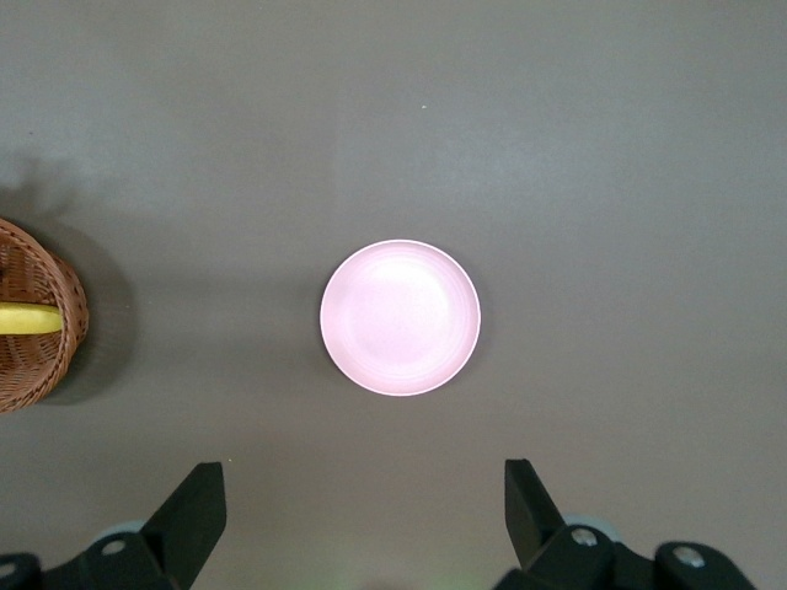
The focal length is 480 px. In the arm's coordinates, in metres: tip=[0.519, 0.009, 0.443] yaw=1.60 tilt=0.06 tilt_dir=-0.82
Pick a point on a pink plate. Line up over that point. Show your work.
Pink plate: at (400, 314)
Spot straight below the gripper: (399, 291)
Error right in the picture ≈ 0.000 m
Error up in the picture ≈ -0.029 m
Picture right, in the arm's axes = (cos(yaw), sin(yaw)) = (cos(1.60), sin(1.60)) = (-0.029, 1.000)
Picture up, in the arm's axes = (-sin(yaw), cos(yaw)) = (-1.000, -0.029)
Move = error right × picture right + error up × picture up = 0.000 × (-0.029, 1.000) + (-0.029) × (-1.000, -0.029) = (0.029, 0.001) m
Target = tip + move = (0.519, 0.009) + (0.029, 0.001) = (0.548, 0.010) m
Distance to move = √(0.029² + 0.001²) = 0.029 m
Lined up already (within 0.02 m)? 0.029 ≥ 0.02, so no
